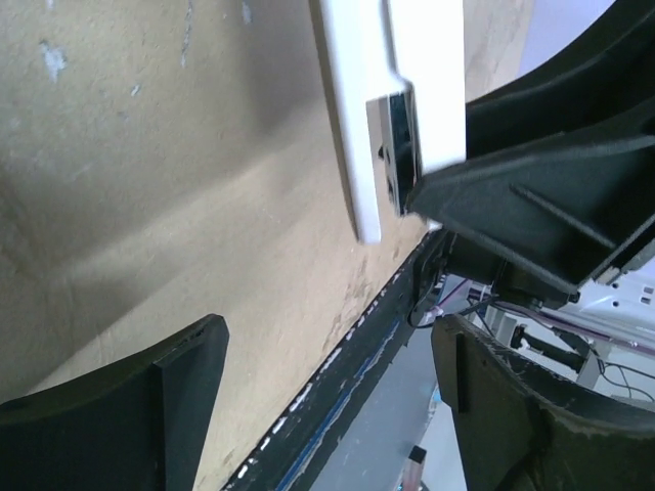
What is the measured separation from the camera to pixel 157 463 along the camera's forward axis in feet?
0.32

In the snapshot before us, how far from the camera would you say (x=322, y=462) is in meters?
0.36

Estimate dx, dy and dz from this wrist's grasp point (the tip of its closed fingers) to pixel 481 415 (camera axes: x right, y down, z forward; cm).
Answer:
(3.4, 1.4, -4.7)

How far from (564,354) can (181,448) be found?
1470 millimetres

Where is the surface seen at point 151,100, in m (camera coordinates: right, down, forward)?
(-0.053, -0.044, 0.136)

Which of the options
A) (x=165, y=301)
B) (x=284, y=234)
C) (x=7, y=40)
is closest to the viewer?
(x=7, y=40)

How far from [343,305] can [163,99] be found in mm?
214

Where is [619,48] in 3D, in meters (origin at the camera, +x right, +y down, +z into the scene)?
(0.114, -0.077, 0.163)

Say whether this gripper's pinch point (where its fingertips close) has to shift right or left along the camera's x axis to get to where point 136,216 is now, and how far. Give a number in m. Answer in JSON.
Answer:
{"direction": "left", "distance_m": 0.064}

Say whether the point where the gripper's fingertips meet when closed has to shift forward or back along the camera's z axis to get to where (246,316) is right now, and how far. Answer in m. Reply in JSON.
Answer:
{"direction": "forward", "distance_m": 0.068}

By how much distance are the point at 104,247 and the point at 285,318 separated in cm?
12.9

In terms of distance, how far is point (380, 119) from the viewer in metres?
0.14

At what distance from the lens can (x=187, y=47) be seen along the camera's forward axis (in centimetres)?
14.1

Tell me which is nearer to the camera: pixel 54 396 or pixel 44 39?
pixel 54 396

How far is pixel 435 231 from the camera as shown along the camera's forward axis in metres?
0.49

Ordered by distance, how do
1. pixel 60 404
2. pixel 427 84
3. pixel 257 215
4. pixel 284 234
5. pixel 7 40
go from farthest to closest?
pixel 284 234 → pixel 257 215 → pixel 427 84 → pixel 7 40 → pixel 60 404

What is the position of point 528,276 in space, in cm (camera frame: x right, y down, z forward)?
(21.6, 3.4, 45.6)

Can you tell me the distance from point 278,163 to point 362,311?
0.640 ft

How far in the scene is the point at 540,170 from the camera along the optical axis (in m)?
0.14

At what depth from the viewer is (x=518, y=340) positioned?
1.44 meters

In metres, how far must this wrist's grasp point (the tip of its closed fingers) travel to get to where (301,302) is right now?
0.12

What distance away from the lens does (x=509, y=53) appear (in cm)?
56.9

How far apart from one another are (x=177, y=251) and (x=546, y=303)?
41.5cm

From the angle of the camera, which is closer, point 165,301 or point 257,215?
point 165,301

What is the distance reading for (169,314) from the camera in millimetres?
171

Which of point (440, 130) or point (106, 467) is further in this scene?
point (440, 130)
